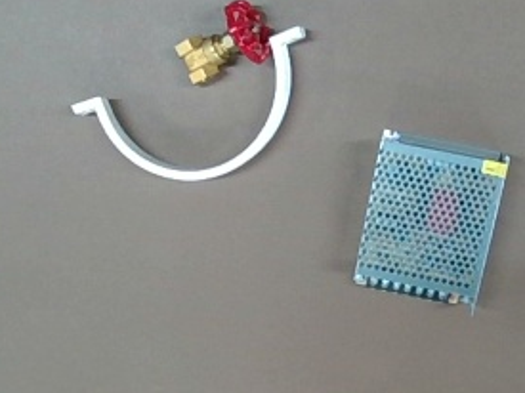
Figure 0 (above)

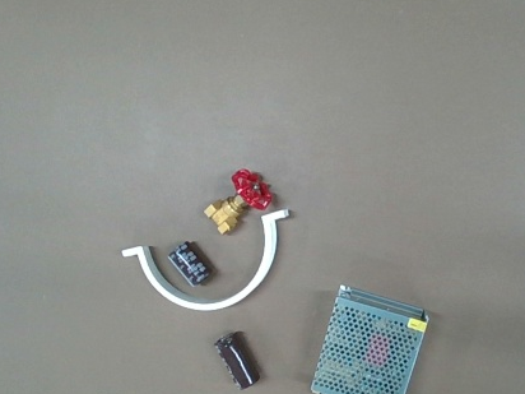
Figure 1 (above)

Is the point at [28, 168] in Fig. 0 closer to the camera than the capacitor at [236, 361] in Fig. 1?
No.

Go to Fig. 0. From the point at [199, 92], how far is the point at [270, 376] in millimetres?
Roughly 253 mm.

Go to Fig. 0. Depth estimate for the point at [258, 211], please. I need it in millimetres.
Roughly 630 mm.

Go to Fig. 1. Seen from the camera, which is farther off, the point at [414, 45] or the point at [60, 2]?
The point at [60, 2].

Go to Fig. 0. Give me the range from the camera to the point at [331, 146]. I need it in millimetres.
Roughly 612 mm.

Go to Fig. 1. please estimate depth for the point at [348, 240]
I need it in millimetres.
Roughly 552 mm.

